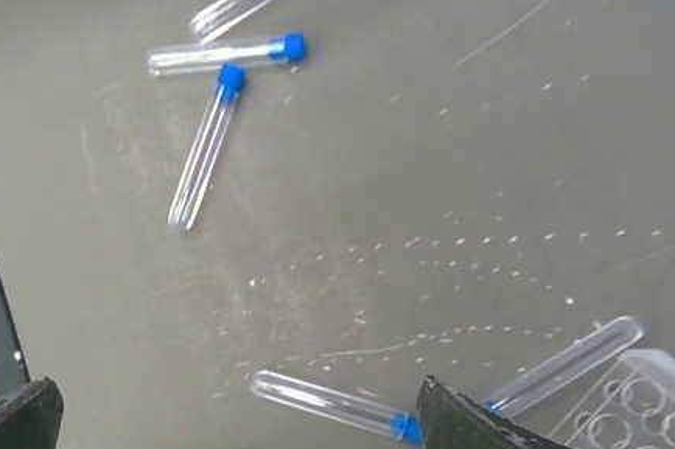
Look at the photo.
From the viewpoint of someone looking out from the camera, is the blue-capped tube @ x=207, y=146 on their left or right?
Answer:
left
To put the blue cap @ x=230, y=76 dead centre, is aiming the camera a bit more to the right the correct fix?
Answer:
no
